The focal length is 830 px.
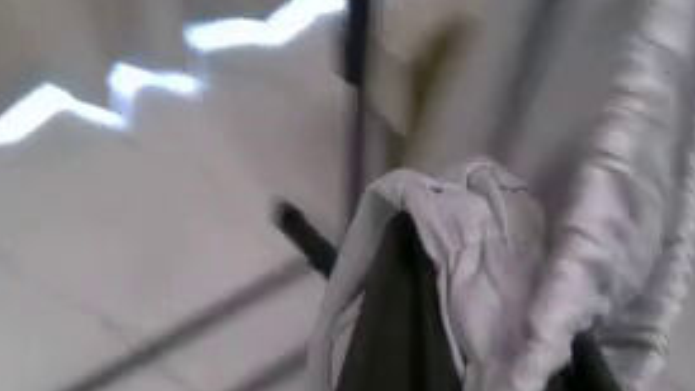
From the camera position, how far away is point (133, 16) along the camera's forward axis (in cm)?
153.4

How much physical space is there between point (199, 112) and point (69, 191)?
0.945ft

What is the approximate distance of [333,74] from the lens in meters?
1.676

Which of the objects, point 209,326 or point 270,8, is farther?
point 270,8

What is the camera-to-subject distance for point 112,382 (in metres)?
1.218

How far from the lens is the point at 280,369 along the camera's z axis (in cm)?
124.2

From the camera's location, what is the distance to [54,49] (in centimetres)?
149.6

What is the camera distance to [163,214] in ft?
4.720

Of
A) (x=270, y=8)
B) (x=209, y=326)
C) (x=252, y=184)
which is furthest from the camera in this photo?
(x=270, y=8)

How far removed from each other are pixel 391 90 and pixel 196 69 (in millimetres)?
727

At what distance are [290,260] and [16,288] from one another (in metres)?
0.438

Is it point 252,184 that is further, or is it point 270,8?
point 270,8

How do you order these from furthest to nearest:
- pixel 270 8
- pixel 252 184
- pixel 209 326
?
pixel 270 8 > pixel 252 184 > pixel 209 326

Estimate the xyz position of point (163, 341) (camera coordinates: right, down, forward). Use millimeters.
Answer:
(-279, 226, 1268)

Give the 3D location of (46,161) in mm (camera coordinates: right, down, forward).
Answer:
(-533, -59, 1502)

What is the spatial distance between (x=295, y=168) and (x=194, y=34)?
35.6 cm

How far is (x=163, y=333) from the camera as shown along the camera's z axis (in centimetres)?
128.0

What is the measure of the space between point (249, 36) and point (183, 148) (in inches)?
12.67

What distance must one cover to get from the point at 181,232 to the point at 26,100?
40.0cm

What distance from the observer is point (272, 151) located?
154.3cm

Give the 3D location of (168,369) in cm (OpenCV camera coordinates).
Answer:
(-26.5, 26.3, 123.4)

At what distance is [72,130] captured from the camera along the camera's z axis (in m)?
1.554
